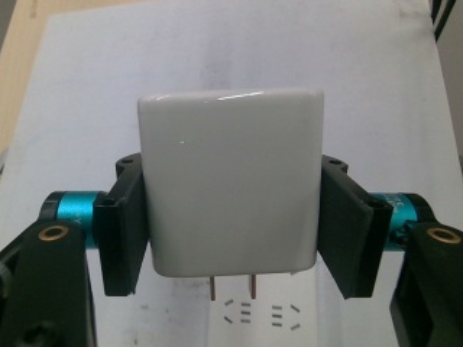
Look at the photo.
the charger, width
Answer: 48 millimetres
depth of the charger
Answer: 85 millimetres
